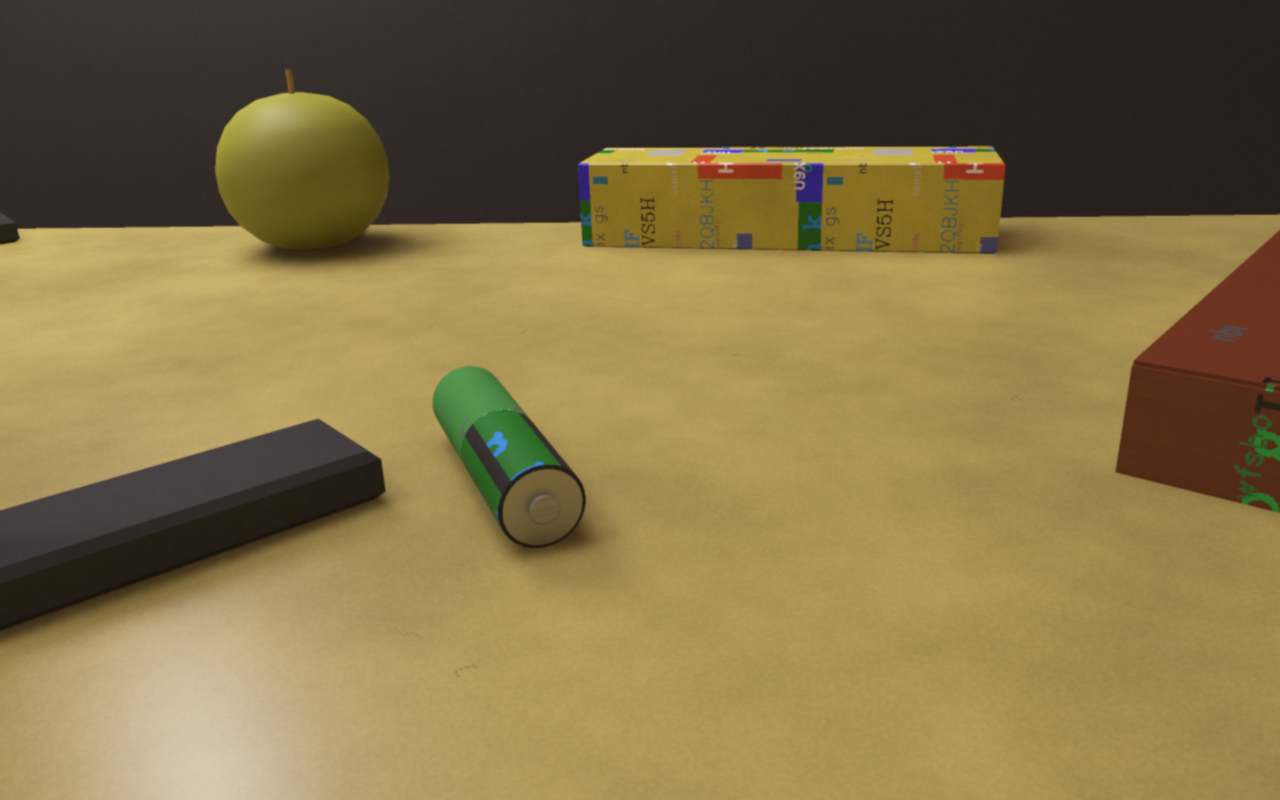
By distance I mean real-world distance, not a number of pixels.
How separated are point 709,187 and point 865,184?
65mm

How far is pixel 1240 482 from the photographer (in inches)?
8.26

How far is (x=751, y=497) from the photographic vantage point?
22.1cm

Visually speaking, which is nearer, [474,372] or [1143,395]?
[1143,395]

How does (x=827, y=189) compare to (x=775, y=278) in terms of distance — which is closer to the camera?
(x=775, y=278)

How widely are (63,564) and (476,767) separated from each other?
94 mm

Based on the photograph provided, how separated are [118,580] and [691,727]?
115 mm

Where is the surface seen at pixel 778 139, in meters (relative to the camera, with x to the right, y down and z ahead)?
(0.090, -0.170, 0.657)

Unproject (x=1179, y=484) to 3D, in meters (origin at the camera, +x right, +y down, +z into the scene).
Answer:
(0.117, 0.018, 0.218)

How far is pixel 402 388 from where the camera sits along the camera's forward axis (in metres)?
0.292

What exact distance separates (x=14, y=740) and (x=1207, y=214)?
693mm

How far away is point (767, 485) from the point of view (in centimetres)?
22.6

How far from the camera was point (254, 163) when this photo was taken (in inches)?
16.67

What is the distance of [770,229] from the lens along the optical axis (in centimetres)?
43.1

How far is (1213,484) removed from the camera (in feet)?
0.700

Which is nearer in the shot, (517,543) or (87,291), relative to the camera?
(517,543)

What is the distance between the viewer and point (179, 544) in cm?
19.8
